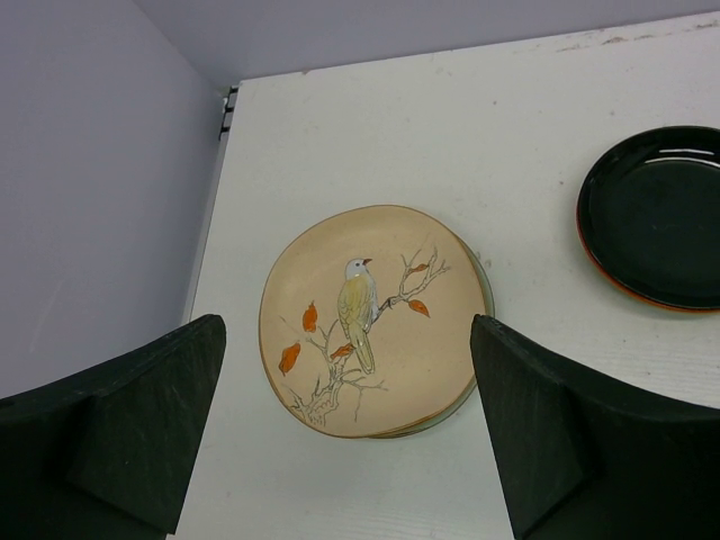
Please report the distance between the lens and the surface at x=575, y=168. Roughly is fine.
~39 centimetres.
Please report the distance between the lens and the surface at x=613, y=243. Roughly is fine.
~34 centimetres.
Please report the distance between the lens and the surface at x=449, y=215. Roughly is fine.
~41 centimetres.
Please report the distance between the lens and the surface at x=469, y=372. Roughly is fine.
~33 centimetres.
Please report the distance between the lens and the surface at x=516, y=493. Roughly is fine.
~11 centimetres.
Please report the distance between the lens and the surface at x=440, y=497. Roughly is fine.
~34 centimetres.
